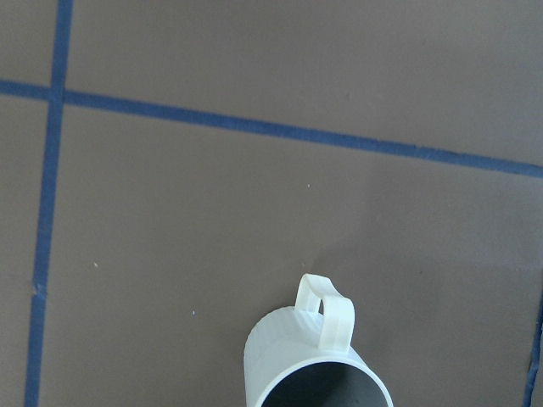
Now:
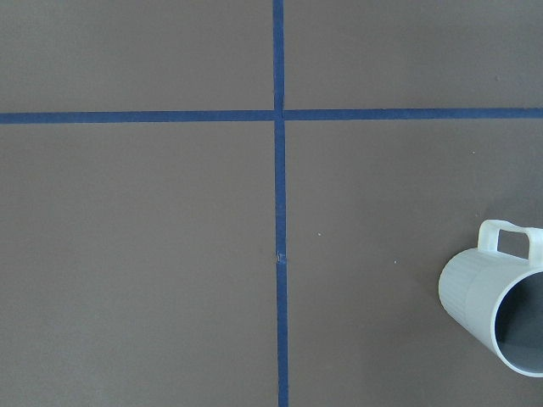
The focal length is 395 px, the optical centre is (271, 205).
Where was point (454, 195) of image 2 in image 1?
[278, 235]
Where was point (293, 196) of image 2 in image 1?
[62, 207]
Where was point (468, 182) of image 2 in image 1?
[298, 222]
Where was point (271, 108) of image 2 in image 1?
[47, 83]
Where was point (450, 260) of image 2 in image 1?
[262, 318]
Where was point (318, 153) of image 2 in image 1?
[105, 156]
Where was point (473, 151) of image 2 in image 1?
[309, 183]
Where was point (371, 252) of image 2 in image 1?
[161, 294]
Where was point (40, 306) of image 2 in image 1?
out of view
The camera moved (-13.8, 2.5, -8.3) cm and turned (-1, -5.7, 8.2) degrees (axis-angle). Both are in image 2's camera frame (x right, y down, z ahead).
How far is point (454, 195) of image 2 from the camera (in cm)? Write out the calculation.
In image 1: (278, 235)
Lens distortion: small
With the camera's turn undone = (278, 235) rotated by (1, 5.7, -8.2) degrees = (321, 224)
Parallax in x = 321 - 454 = -133 px
Pixels from centre = 321 - 271 = 50 px
Depth = (focal length * move right - pixels from centre * move ahead) / parallax = (395 * (-13.8) - 50 * (-8.3)) / (-133) = (-5451 - (-415)) / (-133) = -5036 / (-133) = 37.9 cm
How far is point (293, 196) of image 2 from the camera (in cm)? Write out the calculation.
In image 1: (62, 207)
Lens distortion: small
With the camera's turn undone = (62, 207) rotated by (1, 5.7, -8.2) degrees = (112, 226)
Parallax in x = 112 - 293 = -181 px
Pixels from centre = 112 - 271 = -159 px
Depth = (focal length * move right - pixels from centre * move ahead) / parallax = (395 * (-13.8) - (-159) * (-8.3)) / (-181) = (-5451 - 1319.7) / (-181) = -6770.7 / (-181) = 37.4 cm
